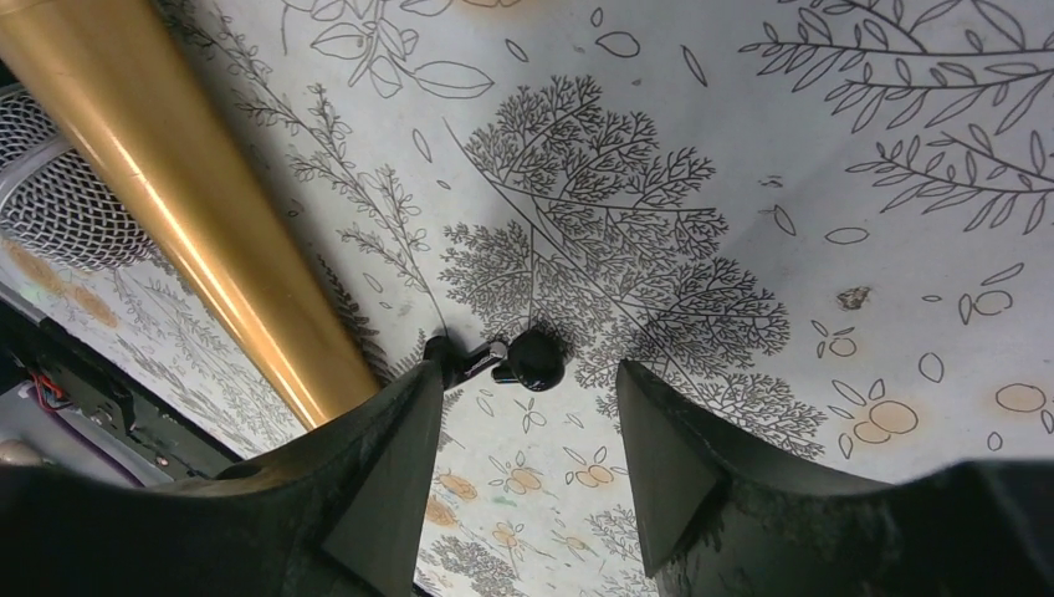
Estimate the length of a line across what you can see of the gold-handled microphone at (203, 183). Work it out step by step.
Actual span ≈ 3.3 cm
Edge pixels: (146, 231), (240, 153)
Span in the image = √((240 − 146)² + (231 − 153)²) = 122 px
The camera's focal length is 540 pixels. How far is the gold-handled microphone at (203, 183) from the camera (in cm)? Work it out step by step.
Distance from the camera = focal length × actual span ÷ span in the image = 540 × 3.3 ÷ 122 = 14.6 cm
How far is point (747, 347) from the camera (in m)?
0.135
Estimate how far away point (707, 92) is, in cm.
10.3
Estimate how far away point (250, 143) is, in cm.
16.3
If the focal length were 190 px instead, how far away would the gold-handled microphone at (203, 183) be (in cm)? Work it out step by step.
Distance from the camera = focal length × actual span ÷ span in the image = 190 × 3.3 ÷ 122 = 5.1 cm
